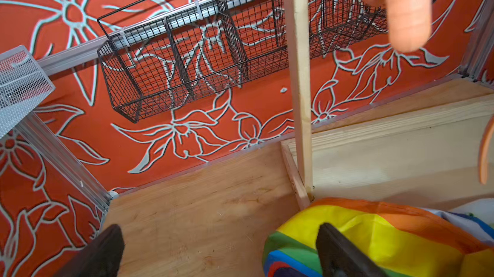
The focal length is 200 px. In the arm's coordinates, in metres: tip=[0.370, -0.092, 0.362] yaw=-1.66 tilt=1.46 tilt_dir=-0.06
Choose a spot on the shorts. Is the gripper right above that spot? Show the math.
Shorts: pixel (378, 241)
Going straight down, the gripper lands: below the picture
Offset right in the picture ~ 0.141 m
Offset up in the picture ~ 0.071 m
Picture right, in the arm's axes = (cos(yaw), sin(yaw)) = (cos(-1.66), sin(-1.66)) = (-0.089, -0.996)
Picture up, in the arm's axes = (-sin(yaw), cos(yaw)) = (0.996, -0.089)
Move = offset right * picture right + offset up * picture up = 0.141 * (-0.089, -0.996) + 0.071 * (0.996, -0.089) = (0.058, -0.147) m
New position = tip + move = (0.370, -0.092) + (0.058, -0.147) = (0.428, -0.239) m
Length of the move = sqrt(0.058**2 + (-0.147)**2) = 0.158 m
Lined up (within 0.02 m)? 0.158 >= 0.02, so no
